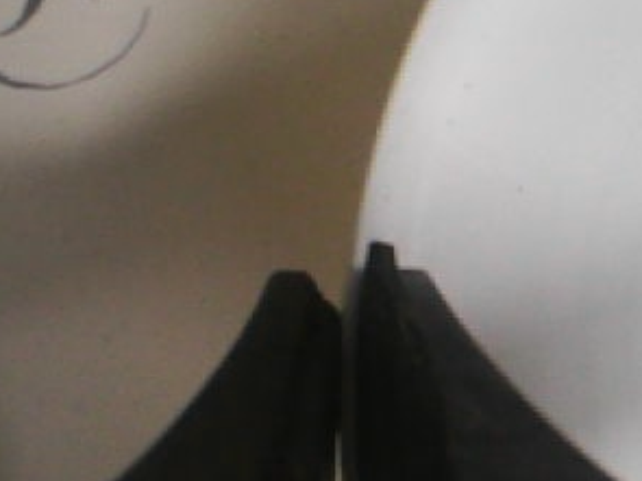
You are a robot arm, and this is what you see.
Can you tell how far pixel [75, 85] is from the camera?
~15.5 cm.
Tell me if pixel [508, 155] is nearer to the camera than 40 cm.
Yes.
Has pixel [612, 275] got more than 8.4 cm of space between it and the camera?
Yes.
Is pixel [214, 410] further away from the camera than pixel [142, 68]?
No.
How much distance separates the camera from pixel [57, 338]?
~15.6 cm.
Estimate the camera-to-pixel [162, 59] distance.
~16.0 cm.
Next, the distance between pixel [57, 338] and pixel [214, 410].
~7.0 cm.
